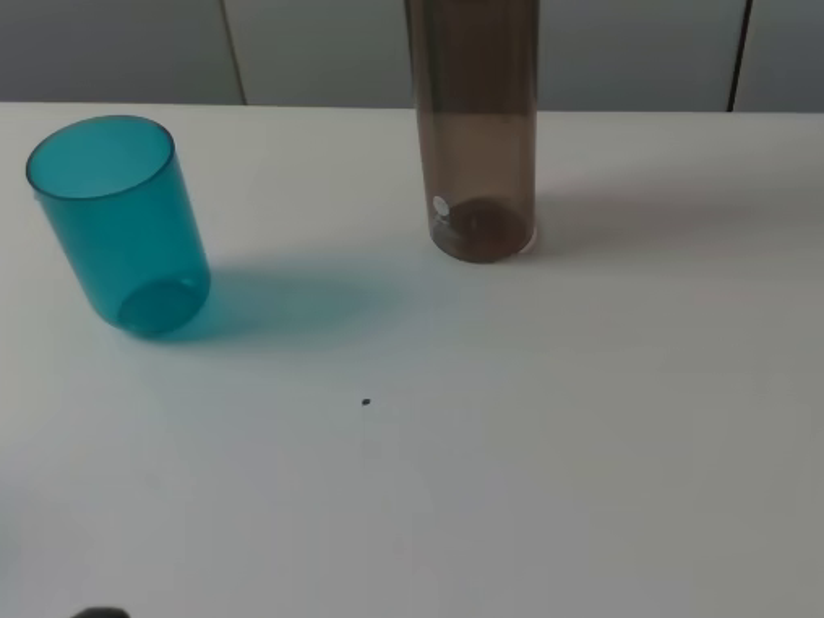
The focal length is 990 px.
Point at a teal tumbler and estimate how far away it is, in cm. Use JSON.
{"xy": [104, 175], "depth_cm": 54.0}
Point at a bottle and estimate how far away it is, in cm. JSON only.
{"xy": [472, 41], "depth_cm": 46.6}
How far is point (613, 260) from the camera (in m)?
0.574
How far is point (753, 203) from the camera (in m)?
0.608
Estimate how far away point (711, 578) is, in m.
0.431
